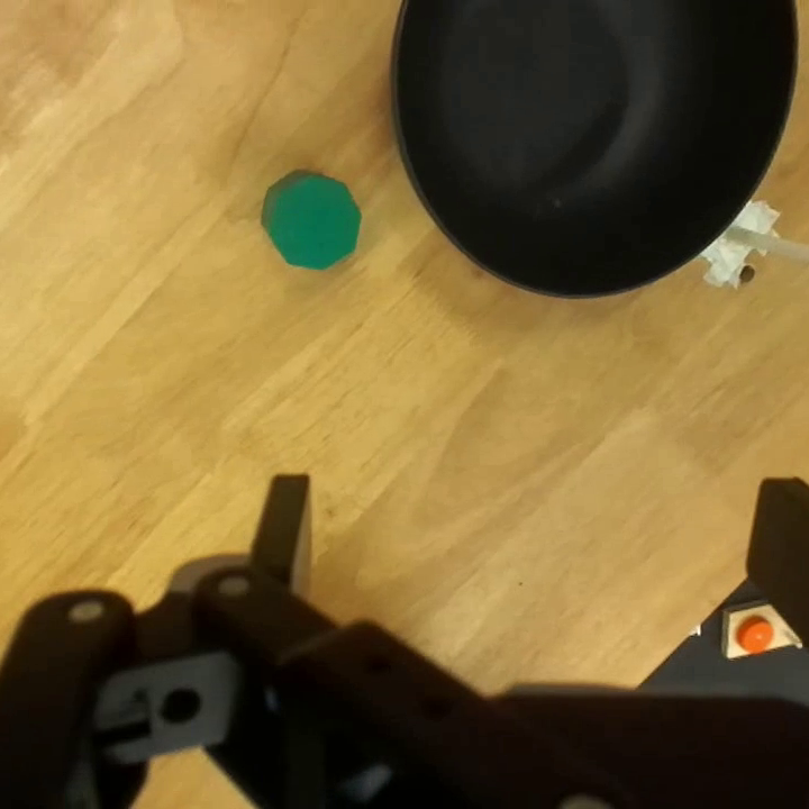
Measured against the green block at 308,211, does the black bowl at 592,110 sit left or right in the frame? right
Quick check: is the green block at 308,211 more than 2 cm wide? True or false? true
